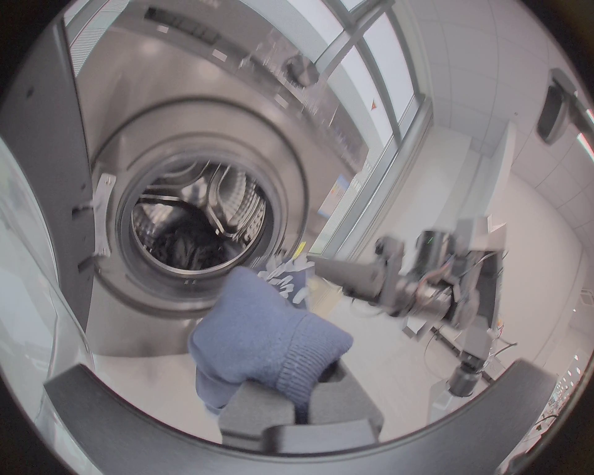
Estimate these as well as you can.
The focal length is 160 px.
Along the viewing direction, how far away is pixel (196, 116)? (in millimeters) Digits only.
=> 164
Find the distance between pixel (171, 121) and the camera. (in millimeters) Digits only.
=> 148
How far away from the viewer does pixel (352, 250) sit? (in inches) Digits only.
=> 83.3
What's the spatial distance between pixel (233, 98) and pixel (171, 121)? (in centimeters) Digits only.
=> 9.0
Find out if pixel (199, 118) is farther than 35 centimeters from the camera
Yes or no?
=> No.
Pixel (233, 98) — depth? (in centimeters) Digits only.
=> 17.2
